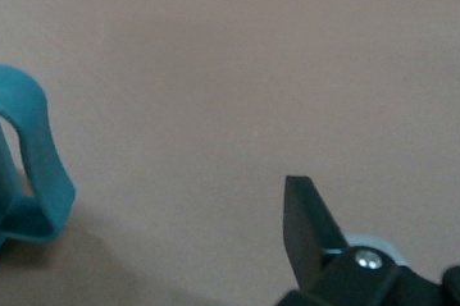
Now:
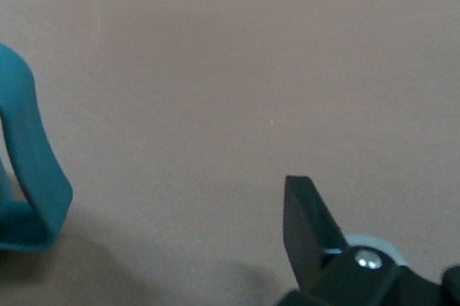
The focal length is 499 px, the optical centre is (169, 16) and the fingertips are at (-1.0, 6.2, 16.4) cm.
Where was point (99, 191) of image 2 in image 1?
[98, 188]
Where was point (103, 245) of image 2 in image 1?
[101, 237]
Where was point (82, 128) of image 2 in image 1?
[84, 129]
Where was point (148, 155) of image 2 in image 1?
[144, 157]
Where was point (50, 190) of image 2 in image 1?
[56, 189]
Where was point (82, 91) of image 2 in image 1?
[85, 93]
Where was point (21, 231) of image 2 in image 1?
[28, 223]
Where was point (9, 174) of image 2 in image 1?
[20, 173]
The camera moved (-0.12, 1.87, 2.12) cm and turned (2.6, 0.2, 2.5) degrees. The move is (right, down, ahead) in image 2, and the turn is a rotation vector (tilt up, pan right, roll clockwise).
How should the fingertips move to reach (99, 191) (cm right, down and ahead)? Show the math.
Same point in image 1: (98, 188)
Lens distortion: small
With the camera's turn undone = (98, 188) rotated by (-2.6, -0.2, -2.5) degrees = (103, 217)
Disparity in y = 217 − 191 = 26 px
Pixels from centre = 217 − 16 = 201 px
Depth = (focal length × move down − pixels from centre × move ahead) ÷ disparity = (499 × 1.87 − 201 × 2.12) ÷ 26 = (933.13 − 426.12) ÷ 26 = 507.01 ÷ 26 = 19.5 cm
Right of the camera = (x − centre x) × depth ÷ focal length = (99 − 169) × 19.5 ÷ 499 = -2.7 cm
Down from the camera = (y − centre y) × depth ÷ focal length = (191 − 16) × 19.5 ÷ 499 = 6.8 cm
From the fingertips = (right, down, depth) − fingertips = (-2.7, 6.8, 19.5) − (-1.0, 6.2, 16.4) = (-1.7, 0.6, 3.1) cm
Between the fingers? no
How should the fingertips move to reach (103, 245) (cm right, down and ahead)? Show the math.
Same point in image 1: (101, 237)
Lens distortion: small
With the camera's turn undone = (101, 237) rotated by (-2.6, -0.2, -2.5) degrees = (108, 268)
Disparity in y = 268 − 245 = 23 px
Pixels from centre = 268 − 16 = 252 px
Depth = (focal length × move down − pixels from centre × move ahead) ÷ disparity = (499 × 1.87 − 252 × 2.12) ÷ 23 = (933.13 − 534.24) ÷ 23 = 398.89 ÷ 23 = 17.3 cm
Right of the camera = (x − centre x) × depth ÷ focal length = (103 − 169) × 17.3 ÷ 499 = -2.3 cm
Down from the camera = (y − centre y) × depth ÷ focal length = (245 − 16) × 17.3 ÷ 499 = 7.9 cm
From the fingertips = (right, down, depth) − fingertips = (-2.3, 7.9, 17.3) − (-1.0, 6.2, 16.4) = (-1.3, 1.7, 0.9) cm
Between the fingers? no
